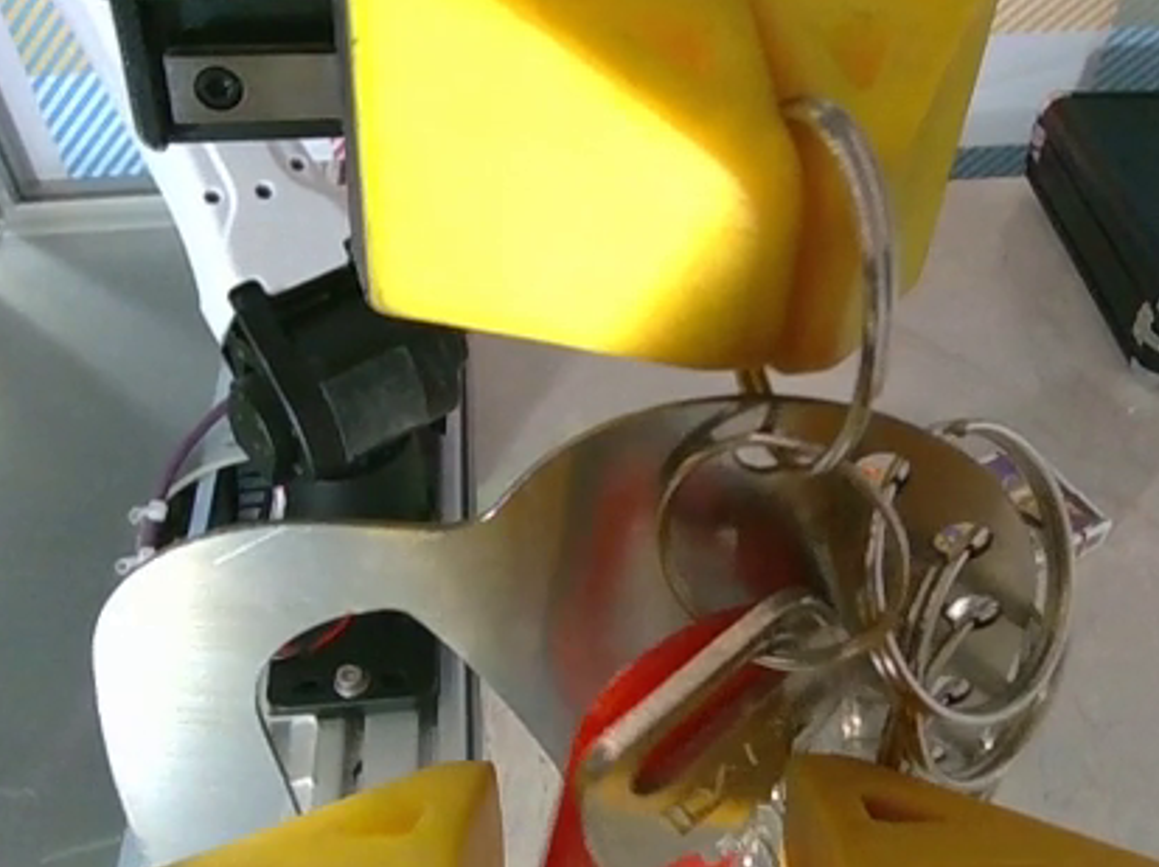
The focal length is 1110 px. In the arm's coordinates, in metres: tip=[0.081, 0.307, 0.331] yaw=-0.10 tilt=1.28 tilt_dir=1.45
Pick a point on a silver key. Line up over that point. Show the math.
Silver key: at (736, 725)
Going straight down, the gripper lands at: (641, 821)
Offset right in the picture ~ 0.008 m
Offset up in the picture ~ 0.004 m
Picture right, in the arm's axes = (cos(yaw), sin(yaw)) = (cos(-0.10), sin(-0.10)) = (0.995, -0.100)
Picture up, in the arm's axes = (-sin(yaw), cos(yaw)) = (0.100, 0.995)
Move = offset right * picture right + offset up * picture up = 0.008 * (0.995, -0.100) + 0.004 * (0.100, 0.995) = (0.008, 0.003) m
New position = tip + move = (0.081, 0.307) + (0.008, 0.003) = (0.089, 0.310) m
Distance to move = sqrt(0.008**2 + 0.003**2) = 0.009 m
Already lined up (within 0.02 m)? 0.009 < 0.02, so yes
